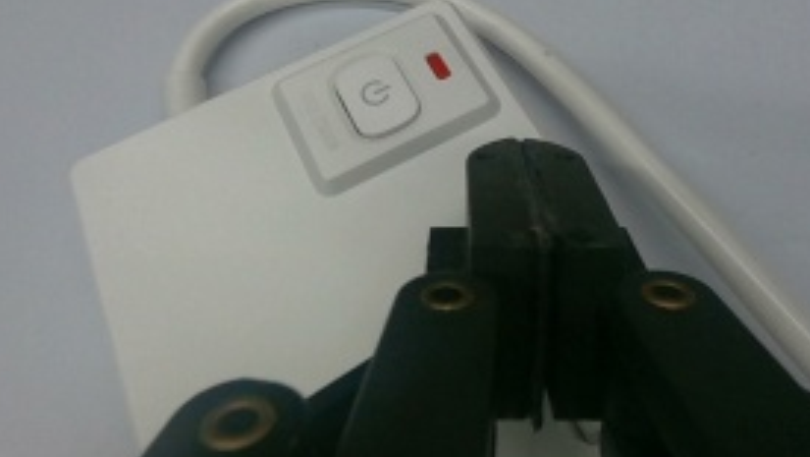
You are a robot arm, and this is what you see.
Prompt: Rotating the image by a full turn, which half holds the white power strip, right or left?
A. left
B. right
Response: A

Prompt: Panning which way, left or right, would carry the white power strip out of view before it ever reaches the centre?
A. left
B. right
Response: B

